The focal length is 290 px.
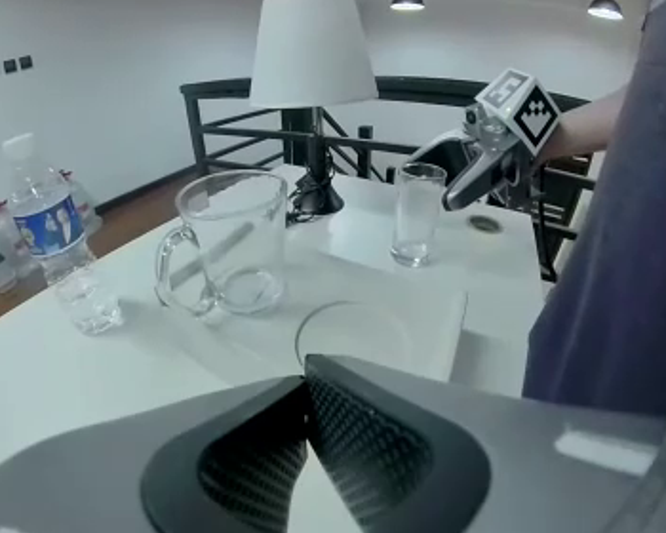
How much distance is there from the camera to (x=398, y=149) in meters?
0.937

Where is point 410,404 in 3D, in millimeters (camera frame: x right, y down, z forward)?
(21, 37, 76)

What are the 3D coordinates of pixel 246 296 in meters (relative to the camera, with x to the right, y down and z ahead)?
(-0.067, 0.024, 0.220)

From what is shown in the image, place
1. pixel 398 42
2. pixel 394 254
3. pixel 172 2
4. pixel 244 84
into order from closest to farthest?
pixel 394 254
pixel 244 84
pixel 172 2
pixel 398 42

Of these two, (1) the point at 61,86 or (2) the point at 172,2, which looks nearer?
(1) the point at 61,86

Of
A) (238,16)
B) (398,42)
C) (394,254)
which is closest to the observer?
(394,254)

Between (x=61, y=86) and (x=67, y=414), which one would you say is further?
(x=61, y=86)

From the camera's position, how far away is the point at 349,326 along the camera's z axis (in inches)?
8.89

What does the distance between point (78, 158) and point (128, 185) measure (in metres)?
0.503

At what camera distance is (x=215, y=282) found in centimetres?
20.6

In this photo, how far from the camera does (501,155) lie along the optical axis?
292 mm

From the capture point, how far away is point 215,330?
0.213m

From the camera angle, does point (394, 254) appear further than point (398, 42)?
No

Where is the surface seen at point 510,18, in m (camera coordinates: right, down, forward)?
(2.538, -3.185, 2.737)

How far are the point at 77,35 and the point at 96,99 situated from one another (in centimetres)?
54.0

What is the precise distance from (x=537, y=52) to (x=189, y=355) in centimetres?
479.0

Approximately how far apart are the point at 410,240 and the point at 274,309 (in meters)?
0.225

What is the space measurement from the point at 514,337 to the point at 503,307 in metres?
0.048

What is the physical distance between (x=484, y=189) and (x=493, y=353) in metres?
0.183

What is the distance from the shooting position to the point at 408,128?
351.9 centimetres

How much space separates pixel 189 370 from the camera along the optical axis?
0.259 metres

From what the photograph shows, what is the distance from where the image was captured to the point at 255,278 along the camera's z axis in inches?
8.24

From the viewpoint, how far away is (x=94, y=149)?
169.6 centimetres
